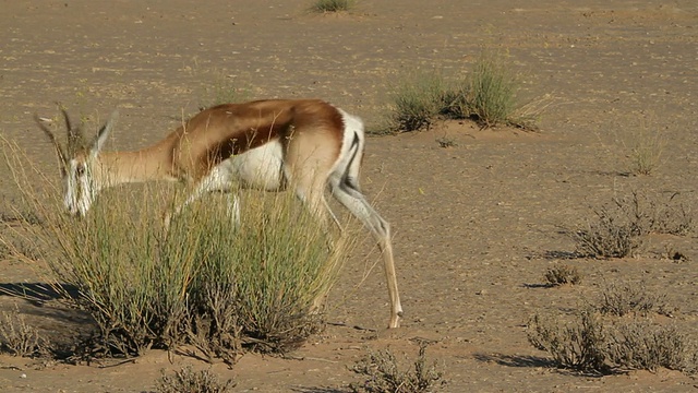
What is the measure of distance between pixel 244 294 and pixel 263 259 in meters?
0.22

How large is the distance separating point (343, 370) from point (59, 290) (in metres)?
2.43

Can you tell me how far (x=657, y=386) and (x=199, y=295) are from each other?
2506 millimetres

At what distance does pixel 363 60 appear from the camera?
4409 cm

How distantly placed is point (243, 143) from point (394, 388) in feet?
14.9

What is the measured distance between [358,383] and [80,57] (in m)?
32.2

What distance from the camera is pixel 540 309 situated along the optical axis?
1652 centimetres

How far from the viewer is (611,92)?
126 feet

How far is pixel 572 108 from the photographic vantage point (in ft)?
117

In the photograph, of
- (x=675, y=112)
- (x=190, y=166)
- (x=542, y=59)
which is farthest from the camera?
(x=542, y=59)

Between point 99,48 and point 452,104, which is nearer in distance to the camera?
point 452,104

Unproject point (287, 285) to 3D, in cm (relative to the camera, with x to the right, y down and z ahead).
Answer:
(-33, 48, 1359)

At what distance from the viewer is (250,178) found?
15742mm

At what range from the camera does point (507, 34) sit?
52.1 meters

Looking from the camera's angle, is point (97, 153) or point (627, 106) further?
point (627, 106)

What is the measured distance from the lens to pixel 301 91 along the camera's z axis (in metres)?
37.3

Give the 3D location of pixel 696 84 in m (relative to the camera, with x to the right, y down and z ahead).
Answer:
(5.48, -1.76, 40.00)

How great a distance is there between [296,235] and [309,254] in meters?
0.23

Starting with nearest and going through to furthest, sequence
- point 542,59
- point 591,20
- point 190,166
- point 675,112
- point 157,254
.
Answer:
point 157,254 → point 190,166 → point 675,112 → point 542,59 → point 591,20

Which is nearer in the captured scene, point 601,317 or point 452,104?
point 601,317

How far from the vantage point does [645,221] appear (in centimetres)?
2183

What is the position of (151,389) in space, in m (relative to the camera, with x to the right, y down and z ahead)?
(-0.96, 0.93, 12.30)

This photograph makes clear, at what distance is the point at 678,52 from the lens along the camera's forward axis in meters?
46.9
